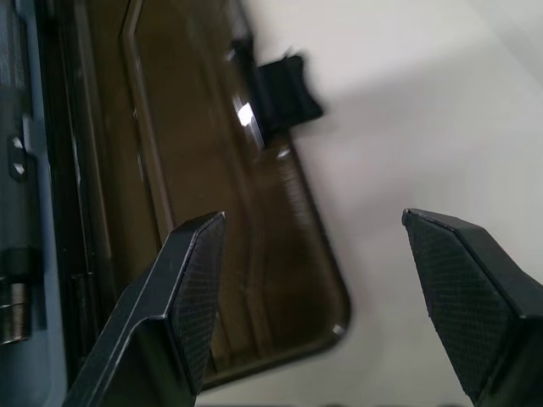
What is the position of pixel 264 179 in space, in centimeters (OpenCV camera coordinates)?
(-0.1, -1.0, 14.0)

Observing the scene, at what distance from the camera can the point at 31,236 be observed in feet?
0.364

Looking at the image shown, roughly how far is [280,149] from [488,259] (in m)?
0.093

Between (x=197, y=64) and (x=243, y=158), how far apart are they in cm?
5.5

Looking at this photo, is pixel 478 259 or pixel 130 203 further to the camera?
pixel 130 203

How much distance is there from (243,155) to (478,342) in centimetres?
10.6

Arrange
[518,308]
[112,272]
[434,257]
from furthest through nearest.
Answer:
[112,272] → [434,257] → [518,308]

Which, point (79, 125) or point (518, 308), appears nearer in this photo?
point (518, 308)

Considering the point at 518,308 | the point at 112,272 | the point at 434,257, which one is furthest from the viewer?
the point at 112,272

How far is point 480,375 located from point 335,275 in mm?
57

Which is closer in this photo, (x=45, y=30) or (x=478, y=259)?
(x=478, y=259)

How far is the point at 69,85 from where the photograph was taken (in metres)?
0.147

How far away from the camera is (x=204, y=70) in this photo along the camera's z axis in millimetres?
158

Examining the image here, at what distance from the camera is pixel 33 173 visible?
121mm

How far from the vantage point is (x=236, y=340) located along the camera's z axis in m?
0.115

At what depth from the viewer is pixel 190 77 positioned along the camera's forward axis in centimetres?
15.7

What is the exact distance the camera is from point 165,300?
0.200ft

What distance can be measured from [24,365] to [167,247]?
77 millimetres

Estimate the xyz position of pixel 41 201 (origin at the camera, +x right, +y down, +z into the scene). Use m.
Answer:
(-0.081, -0.001, 0.118)

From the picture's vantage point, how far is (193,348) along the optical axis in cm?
6.8

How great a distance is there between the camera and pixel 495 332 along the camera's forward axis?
6.0 centimetres

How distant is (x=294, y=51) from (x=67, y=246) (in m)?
0.130

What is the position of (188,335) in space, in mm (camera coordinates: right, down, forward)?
(-16, 26, 66)
